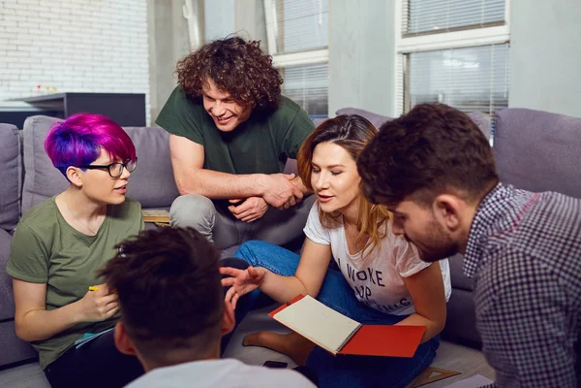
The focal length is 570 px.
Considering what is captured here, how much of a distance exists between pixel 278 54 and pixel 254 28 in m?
0.37

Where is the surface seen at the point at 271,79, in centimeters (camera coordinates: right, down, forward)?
(-8, -48, 240)

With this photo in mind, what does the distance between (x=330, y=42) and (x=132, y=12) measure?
4.29m

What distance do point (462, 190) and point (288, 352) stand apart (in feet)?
4.33

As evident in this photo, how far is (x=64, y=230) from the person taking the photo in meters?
1.75

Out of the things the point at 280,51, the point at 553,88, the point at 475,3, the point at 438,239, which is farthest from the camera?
the point at 280,51

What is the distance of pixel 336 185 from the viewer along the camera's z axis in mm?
1785

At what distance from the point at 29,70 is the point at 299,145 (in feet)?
19.1

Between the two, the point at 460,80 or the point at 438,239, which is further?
the point at 460,80

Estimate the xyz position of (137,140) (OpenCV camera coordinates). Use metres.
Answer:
(-0.80, -0.28, 3.02)

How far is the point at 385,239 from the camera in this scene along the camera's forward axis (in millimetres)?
1759

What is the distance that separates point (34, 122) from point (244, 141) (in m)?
1.02

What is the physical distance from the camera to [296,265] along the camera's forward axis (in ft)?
7.09

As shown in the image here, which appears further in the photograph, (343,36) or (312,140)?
(343,36)

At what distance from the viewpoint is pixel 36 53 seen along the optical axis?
7.14 meters

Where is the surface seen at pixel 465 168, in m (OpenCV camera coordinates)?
(0.32, -0.05, 1.06)

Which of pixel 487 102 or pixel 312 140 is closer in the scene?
pixel 312 140

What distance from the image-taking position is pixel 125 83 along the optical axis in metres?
7.82

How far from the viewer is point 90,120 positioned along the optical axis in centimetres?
175

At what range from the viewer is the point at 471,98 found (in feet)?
12.8

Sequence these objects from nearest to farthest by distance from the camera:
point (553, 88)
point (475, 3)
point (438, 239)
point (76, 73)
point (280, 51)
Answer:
point (438, 239)
point (553, 88)
point (475, 3)
point (280, 51)
point (76, 73)

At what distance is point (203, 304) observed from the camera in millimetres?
1003

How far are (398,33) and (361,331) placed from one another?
3218mm
